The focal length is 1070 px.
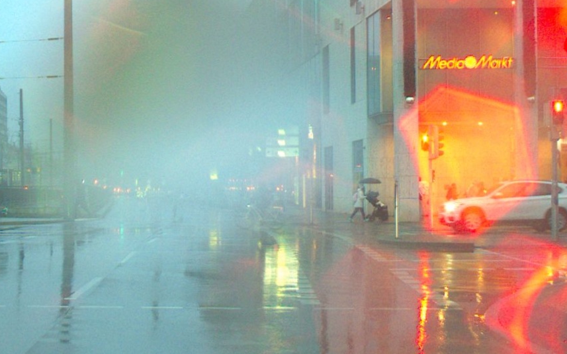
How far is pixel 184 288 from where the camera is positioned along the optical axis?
185ft

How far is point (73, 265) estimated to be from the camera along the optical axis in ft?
129

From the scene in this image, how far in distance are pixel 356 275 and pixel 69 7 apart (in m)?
21.1

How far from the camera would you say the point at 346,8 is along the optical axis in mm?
56472

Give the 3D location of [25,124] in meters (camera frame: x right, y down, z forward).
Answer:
(-9.53, -1.86, 38.94)

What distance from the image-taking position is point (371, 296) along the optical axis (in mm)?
51572

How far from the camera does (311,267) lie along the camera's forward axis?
57.0m

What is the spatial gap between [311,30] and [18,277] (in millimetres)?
23863

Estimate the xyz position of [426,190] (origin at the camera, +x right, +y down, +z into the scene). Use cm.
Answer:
(641, 60, 4867)

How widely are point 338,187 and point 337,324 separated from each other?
23.2ft

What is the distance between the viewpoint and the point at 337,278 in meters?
57.0

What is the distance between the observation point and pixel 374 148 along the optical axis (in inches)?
2032

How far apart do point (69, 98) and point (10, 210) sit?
5.38m

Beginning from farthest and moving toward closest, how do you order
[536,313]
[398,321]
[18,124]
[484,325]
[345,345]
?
[345,345] → [398,321] → [18,124] → [536,313] → [484,325]

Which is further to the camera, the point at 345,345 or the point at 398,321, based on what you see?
the point at 345,345

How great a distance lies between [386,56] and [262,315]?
15.6 m

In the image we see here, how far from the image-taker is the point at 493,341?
439 inches

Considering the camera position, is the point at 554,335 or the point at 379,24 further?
the point at 379,24

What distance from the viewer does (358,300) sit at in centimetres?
5666

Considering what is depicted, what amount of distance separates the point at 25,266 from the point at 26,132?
4729mm

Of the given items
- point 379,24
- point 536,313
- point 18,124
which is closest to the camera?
point 536,313

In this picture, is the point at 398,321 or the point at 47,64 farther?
the point at 398,321

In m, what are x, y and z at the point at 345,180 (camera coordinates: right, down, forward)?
(3.27, 0.18, 56.84)
